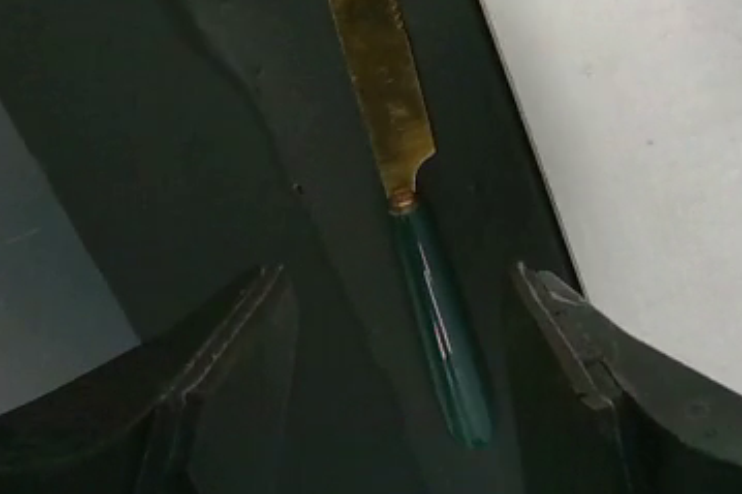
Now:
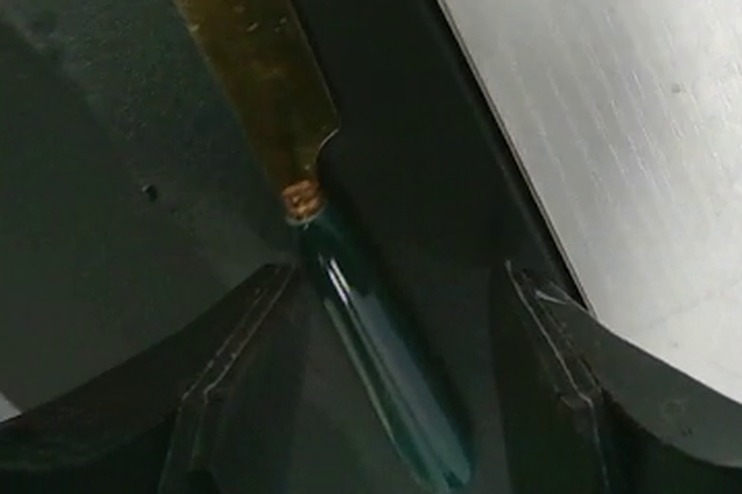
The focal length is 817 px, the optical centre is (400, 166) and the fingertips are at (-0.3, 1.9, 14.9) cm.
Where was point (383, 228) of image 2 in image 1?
[452, 227]
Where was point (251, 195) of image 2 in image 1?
[370, 192]
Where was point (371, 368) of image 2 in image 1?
[430, 333]
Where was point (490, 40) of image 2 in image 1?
[536, 104]
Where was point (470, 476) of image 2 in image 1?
[490, 437]
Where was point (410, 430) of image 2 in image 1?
[450, 388]
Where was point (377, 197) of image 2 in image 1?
[451, 203]
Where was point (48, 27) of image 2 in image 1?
[257, 71]
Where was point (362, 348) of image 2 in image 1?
[427, 316]
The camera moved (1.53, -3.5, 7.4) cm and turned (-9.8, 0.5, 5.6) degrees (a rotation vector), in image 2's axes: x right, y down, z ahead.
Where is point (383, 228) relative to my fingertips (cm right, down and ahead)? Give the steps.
In image 1: (452, 227)
Lens distortion: small
Without the rotation = (452, 227) rotated by (9.8, -0.5, -5.6) degrees = (444, 82)
Disparity in y = 82 - 228 = -146 px
Pixels from centre = 82 - 166 = -84 px
Depth = (focal length · move down - pixels from centre · move ahead) / disparity = (817 · (-3.5) - (-84) · 7.4) / (-146) = (-2859.5 - (-621.6)) / (-146) = -2237.9 / (-146) = 15.3 cm
Right of the camera = (x - centre x) · depth / focal length = (383 - 400) · 15.3 / 817 = -0.3 cm
Down from the camera = (y - centre y) · depth / focal length = (228 - 166) · 15.3 / 817 = 1.2 cm
Offset = (right, down, depth) - fingertips = (-0.3, 1.2, 15.3) - (-0.3, 1.9, 14.9) = (0.0, -0.7, 0.4) cm
Would closing now pinch that exact spot? maybe
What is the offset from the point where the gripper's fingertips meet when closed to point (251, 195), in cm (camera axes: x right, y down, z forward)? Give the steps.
In image 1: (370, 192)
Lens distortion: small
Without the rotation = (370, 192) rotated by (9.8, -0.5, -5.6) degrees = (358, 55)
Disparity in y = 55 - 195 = -140 px
Pixels from centre = 55 - 166 = -111 px
Depth = (focal length · move down - pixels from centre · move ahead) / disparity = (817 · (-3.5) - (-111) · 7.4) / (-140) = (-2859.5 - (-821.4)) / (-140) = -2038.1 / (-140) = 14.6 cm
Right of the camera = (x - centre x) · depth / focal length = (251 - 400) · 14.6 / 817 = -2.7 cm
Down from the camera = (y - centre y) · depth / focal length = (195 - 166) · 14.6 / 817 = 0.5 cm
Offset = (right, down, depth) - fingertips = (-2.7, 0.5, 14.6) - (-0.3, 1.9, 14.9) = (-2.4, -1.4, -0.3) cm
Would closing now pinch that exact spot? maybe
